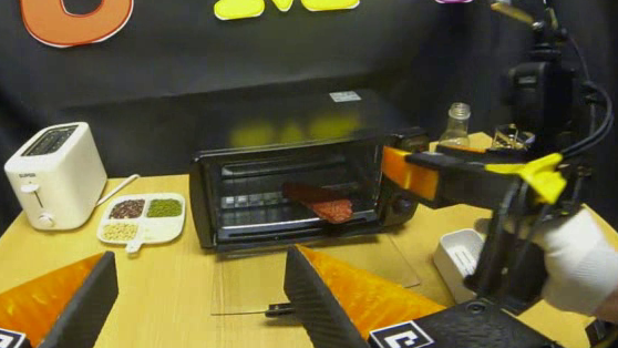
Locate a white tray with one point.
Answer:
[456, 252]

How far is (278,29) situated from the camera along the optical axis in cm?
68.5

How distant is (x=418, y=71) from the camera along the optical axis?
0.829 meters

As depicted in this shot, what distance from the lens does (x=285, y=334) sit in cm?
39.7

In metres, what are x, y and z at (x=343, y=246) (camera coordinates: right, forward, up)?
(0.058, 0.535, -0.126)

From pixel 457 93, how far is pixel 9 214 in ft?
4.129

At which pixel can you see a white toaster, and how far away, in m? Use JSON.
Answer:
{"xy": [54, 174], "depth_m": 0.439}

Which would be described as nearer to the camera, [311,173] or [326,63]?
[311,173]

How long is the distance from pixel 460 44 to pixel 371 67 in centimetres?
28.3

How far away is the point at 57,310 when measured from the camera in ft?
0.275

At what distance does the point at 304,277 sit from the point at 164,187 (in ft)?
1.963

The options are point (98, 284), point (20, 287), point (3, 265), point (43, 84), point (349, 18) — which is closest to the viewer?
point (20, 287)

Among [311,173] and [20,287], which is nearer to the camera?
[20,287]

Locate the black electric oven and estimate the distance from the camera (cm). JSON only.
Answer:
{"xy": [290, 173], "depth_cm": 63.3}

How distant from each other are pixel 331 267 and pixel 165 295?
0.382m

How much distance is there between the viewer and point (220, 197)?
531 millimetres

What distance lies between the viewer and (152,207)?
574mm

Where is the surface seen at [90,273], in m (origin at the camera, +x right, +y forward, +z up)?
(-0.079, 0.113, -0.048)

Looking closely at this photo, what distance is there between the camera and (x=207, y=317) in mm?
409

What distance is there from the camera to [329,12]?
69.7 cm
